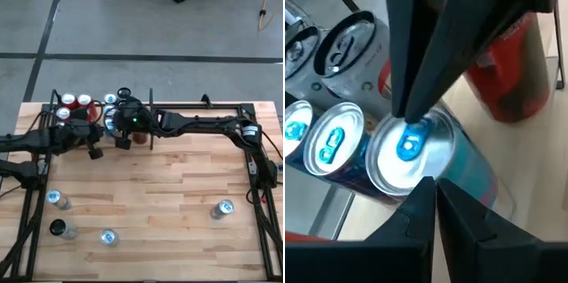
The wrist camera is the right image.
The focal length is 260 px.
Find the real distance, not the image one, between the spot at <290, 23> and the spot at <298, 209>.
Answer: 2384 mm.
Answer this for the image: the blue can at <409, 153> closer to the camera than the silver cans at <327, 51>?
Answer: Yes.
Say the depth of the spot at <298, 209>.
Answer: 1695 mm.
How far away does the spot at <553, 127> sit from the point where this was shot?
Answer: 279 mm.
